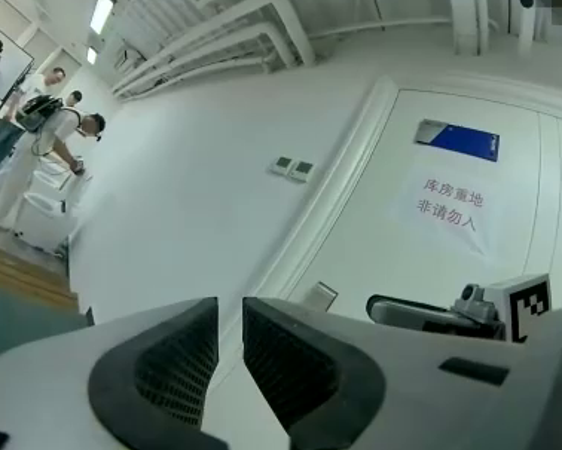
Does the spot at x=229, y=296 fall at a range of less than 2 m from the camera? yes
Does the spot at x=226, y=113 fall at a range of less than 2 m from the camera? yes
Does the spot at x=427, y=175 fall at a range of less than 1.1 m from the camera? yes
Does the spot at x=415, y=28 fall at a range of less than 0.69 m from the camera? no
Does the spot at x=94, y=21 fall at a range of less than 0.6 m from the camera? no
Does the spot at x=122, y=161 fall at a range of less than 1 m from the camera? no
